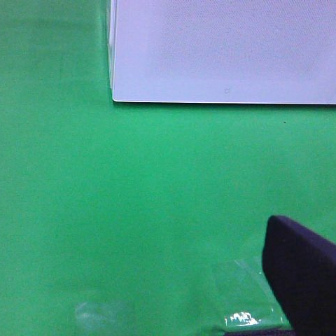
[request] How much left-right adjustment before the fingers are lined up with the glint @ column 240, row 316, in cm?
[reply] Should be 11.9 centimeters right.
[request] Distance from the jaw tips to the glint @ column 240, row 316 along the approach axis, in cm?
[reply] 17.2 centimeters more.
